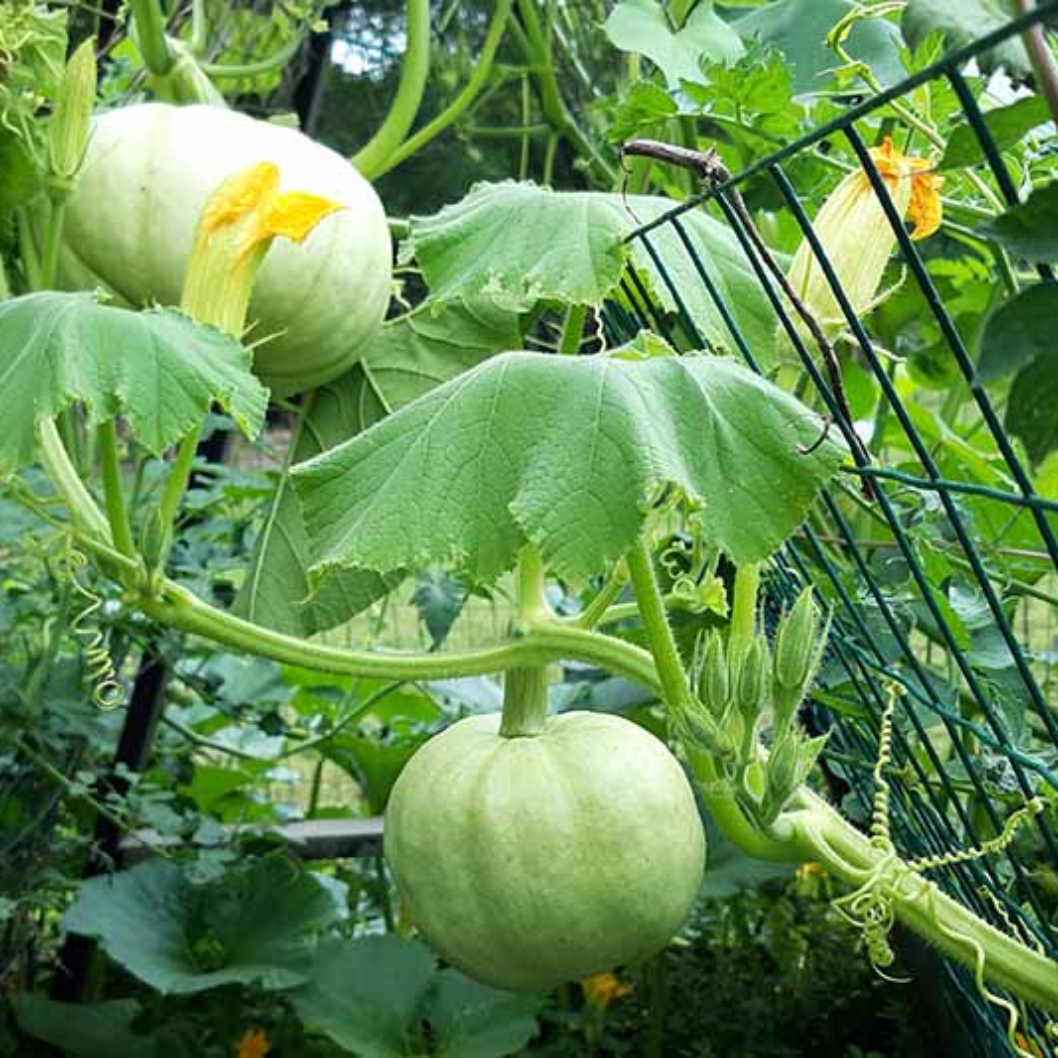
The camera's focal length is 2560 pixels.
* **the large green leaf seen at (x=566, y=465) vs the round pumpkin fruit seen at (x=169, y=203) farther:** The round pumpkin fruit.
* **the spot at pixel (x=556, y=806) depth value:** 1.28 m.
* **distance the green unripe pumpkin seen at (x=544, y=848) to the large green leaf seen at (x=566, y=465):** 0.26 m.
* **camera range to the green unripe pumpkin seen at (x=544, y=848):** 1.27 m.
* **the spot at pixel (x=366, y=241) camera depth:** 1.44 m.
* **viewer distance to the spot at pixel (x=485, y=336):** 1.57 m.
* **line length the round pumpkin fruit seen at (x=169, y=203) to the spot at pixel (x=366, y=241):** 0.12 m.
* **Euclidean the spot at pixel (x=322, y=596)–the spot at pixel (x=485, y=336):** 0.19 m.
